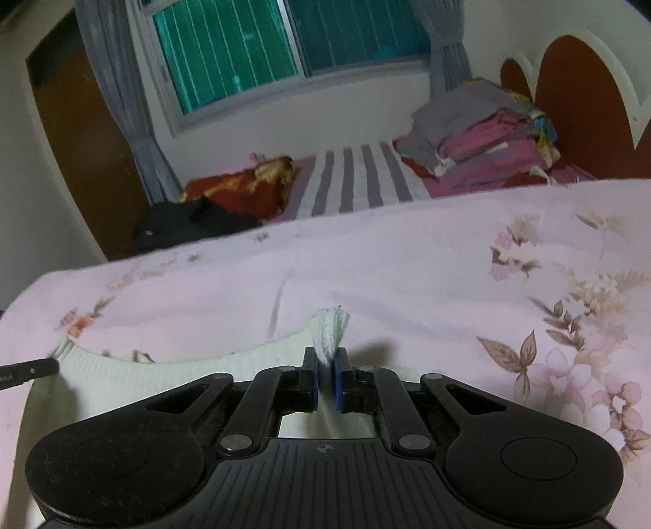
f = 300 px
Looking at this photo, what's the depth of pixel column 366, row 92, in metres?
1.433 metres

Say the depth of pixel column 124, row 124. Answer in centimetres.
136.4 centimetres

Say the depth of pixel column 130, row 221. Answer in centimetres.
192.9 centimetres

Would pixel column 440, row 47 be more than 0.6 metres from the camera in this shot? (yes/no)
yes

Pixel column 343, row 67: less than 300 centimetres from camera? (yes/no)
yes

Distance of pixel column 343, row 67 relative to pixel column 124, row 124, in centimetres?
135.4 centimetres

